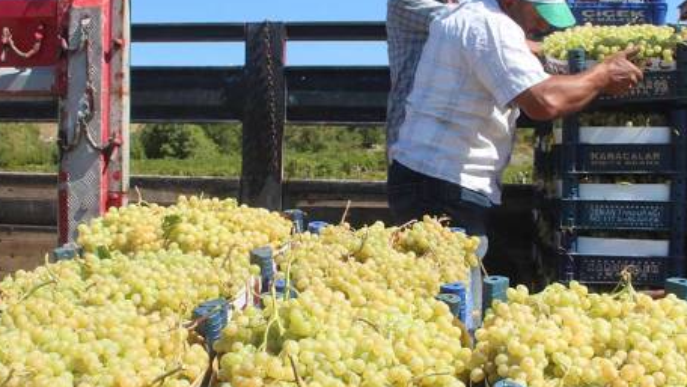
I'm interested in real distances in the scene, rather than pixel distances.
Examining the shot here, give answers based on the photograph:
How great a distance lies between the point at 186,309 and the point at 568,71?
7.67 ft

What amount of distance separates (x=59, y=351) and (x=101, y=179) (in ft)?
6.24

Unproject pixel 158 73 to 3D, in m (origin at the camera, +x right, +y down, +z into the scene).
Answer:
(-1.08, -0.71, 4.99)

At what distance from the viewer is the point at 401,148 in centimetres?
335

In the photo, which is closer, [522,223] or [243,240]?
[243,240]

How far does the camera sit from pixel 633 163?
3.70 m

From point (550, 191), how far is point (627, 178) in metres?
0.41

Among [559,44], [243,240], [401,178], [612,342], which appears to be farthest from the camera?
[559,44]

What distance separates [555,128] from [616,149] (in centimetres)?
34

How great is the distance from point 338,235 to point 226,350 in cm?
93

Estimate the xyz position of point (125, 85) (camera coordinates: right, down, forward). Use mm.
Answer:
(-906, -451, 3549)

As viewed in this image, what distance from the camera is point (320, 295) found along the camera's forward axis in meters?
2.04

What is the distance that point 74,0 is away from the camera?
346 cm

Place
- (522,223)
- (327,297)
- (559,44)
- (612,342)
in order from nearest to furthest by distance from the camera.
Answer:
(612,342) → (327,297) → (559,44) → (522,223)

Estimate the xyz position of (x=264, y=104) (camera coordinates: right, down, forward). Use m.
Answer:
(-0.44, -0.50, 4.75)

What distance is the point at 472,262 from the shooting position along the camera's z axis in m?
2.80

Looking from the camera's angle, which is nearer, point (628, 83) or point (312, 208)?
point (628, 83)

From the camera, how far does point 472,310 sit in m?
2.60

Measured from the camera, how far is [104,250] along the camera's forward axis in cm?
280

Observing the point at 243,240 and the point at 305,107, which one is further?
the point at 305,107

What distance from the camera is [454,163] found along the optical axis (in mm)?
3201

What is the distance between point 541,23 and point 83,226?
185 centimetres

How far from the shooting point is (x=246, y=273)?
7.97 feet
